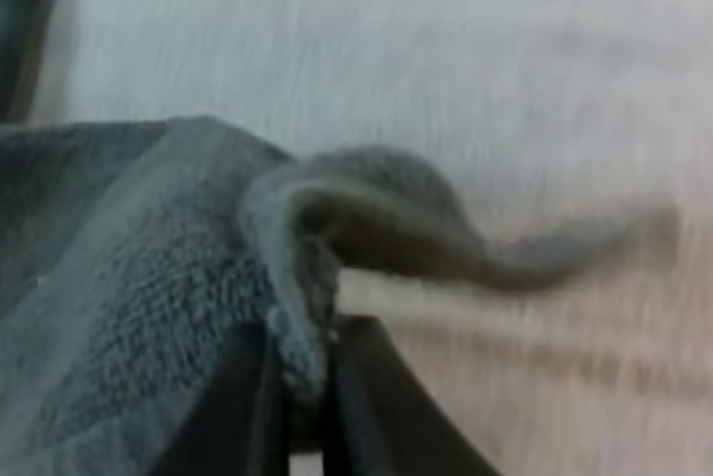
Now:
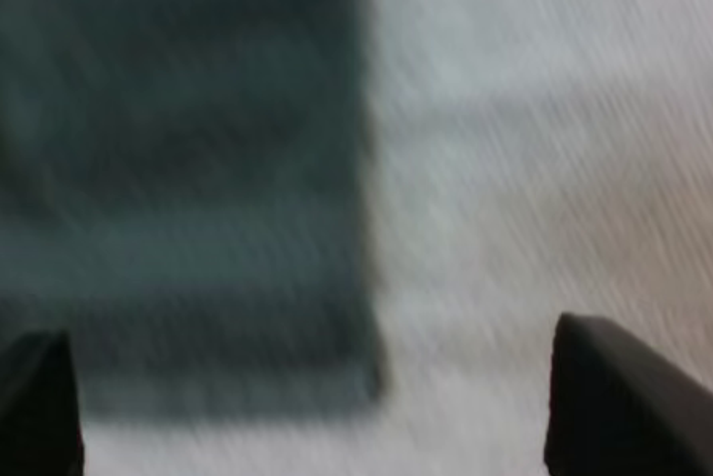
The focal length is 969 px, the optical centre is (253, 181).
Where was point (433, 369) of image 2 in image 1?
out of view
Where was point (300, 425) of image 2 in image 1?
out of view
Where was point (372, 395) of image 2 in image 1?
out of view
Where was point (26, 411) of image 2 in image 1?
on the gripper
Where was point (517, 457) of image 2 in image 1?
out of view
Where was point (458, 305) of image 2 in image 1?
out of view
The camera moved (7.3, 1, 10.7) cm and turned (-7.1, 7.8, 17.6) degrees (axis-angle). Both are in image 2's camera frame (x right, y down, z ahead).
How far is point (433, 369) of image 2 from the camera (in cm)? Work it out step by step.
Match in image 1: out of view, so can't triangulate
Depth ≈ 27.7 cm
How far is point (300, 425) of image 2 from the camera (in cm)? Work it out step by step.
Match in image 1: out of view, so can't triangulate
Depth ≈ 29.2 cm
